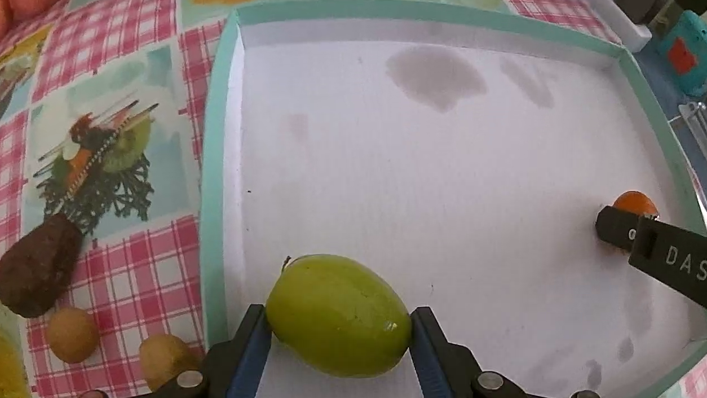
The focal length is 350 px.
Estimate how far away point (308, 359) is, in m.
0.104
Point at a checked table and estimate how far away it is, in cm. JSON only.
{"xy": [115, 50], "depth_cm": 17.7}
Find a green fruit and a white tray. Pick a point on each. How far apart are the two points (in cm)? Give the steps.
Green fruit: pixel (338, 315), depth ≈ 9.9 cm
White tray: pixel (442, 11), depth ≈ 17.0 cm
Difference in the image plane ≈ 16.4 cm
Depth difference = 17.0 − 9.9 = 7.1 cm
Distance = √(difference in the image plane² + depth difference²) = √(16.4² + 7.1²) = 17.9 cm
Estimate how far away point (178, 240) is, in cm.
14.5
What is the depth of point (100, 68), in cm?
17.3
